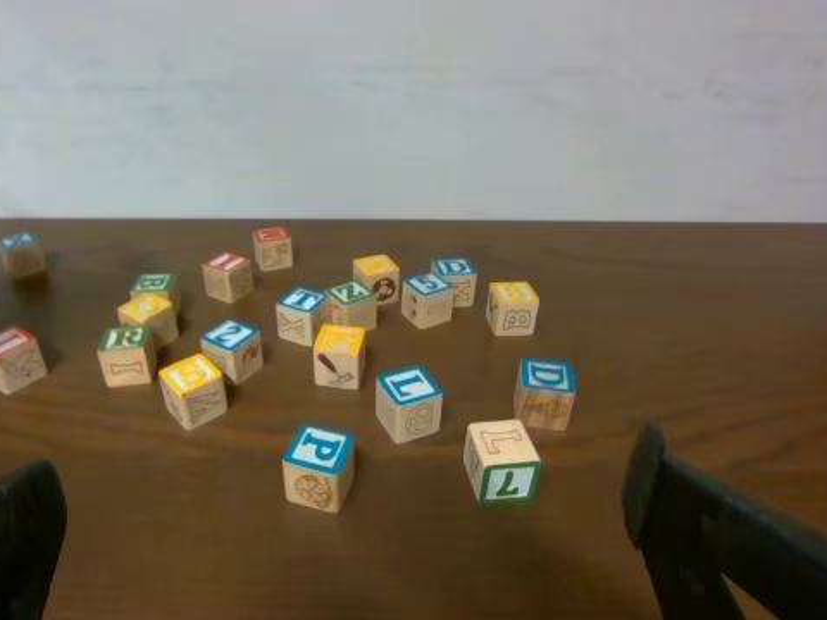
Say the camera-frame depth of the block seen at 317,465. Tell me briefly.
280 mm.
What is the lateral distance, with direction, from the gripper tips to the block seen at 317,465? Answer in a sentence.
My estimate is 13 mm to the left.
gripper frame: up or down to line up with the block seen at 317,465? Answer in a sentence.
Move down.
